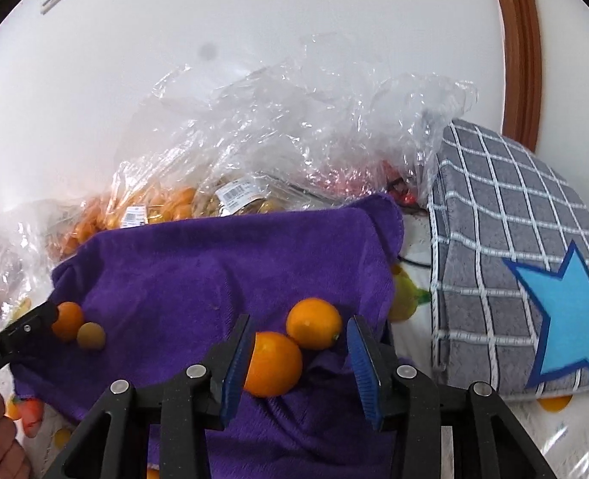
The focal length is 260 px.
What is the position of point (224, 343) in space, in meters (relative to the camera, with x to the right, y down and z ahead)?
(-0.027, 0.039, 0.091)

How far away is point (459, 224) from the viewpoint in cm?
18.3

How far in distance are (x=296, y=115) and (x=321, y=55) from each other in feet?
0.340

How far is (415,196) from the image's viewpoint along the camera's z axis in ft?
0.792

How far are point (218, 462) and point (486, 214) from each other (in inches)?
10.68

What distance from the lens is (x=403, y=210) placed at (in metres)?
0.284

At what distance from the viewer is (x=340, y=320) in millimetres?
156

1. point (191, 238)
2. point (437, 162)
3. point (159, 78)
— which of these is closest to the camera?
point (437, 162)

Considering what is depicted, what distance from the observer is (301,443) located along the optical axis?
110 mm

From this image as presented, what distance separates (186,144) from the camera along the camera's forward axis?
1.078 ft

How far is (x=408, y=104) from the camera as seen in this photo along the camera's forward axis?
0.199 metres

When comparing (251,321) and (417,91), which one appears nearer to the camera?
(251,321)

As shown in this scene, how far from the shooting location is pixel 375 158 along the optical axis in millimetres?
243

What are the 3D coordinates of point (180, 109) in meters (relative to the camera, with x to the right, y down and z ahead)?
(-0.157, -0.181, 0.309)

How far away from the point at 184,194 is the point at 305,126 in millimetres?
174

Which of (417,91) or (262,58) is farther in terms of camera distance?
(262,58)

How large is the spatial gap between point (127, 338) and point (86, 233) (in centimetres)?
25.4

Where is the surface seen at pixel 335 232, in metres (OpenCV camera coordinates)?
(0.035, -0.006, 0.225)

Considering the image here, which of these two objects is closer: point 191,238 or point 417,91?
point 417,91

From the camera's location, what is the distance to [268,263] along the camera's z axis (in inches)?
9.28

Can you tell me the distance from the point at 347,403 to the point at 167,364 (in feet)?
0.426

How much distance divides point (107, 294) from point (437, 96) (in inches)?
15.66

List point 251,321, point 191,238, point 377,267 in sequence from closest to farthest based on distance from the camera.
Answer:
point 251,321 → point 377,267 → point 191,238
